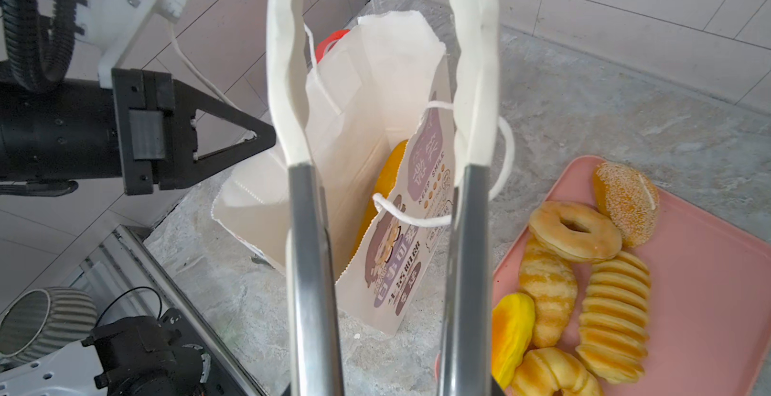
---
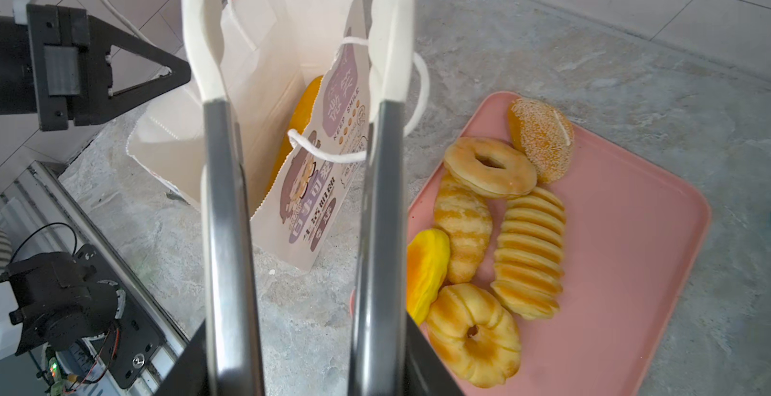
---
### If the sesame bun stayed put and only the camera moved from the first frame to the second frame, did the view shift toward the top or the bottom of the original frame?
The bottom.

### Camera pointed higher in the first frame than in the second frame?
Yes.

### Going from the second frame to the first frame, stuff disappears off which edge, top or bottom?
Bottom.

